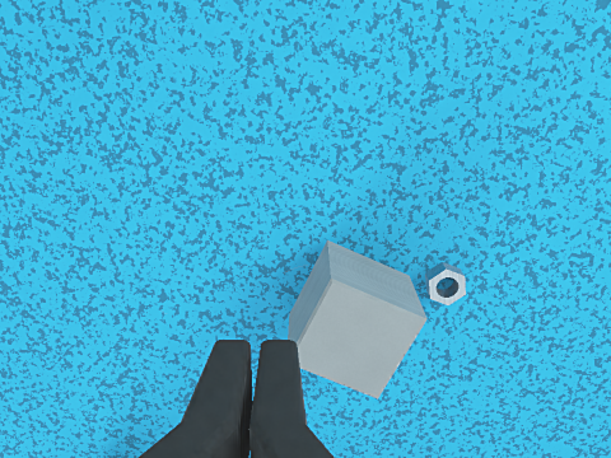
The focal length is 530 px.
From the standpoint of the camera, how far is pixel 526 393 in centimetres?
27.0

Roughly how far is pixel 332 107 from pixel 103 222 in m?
0.115

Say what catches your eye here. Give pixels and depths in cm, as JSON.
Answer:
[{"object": "nut", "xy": [449, 291], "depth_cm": 24.6}, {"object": "cube", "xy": [354, 319], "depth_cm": 20.8}]

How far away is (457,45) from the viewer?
0.212 metres

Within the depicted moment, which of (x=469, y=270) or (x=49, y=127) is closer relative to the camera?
(x=49, y=127)

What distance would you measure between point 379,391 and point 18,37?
0.206m

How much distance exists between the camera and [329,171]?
0.756ft

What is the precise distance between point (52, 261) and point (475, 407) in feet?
0.724

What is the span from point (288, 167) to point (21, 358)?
0.167 meters

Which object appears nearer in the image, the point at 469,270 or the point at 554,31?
the point at 554,31

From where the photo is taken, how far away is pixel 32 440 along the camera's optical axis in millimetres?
283

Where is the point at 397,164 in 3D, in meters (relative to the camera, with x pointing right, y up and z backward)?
(0.040, 0.028, -0.229)

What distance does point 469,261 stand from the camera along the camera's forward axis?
245mm

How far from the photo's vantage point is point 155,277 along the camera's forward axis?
24.9 centimetres

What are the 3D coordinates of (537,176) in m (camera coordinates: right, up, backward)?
(0.101, 0.023, -0.231)

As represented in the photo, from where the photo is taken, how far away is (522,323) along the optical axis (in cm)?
25.6

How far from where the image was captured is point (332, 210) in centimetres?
23.7
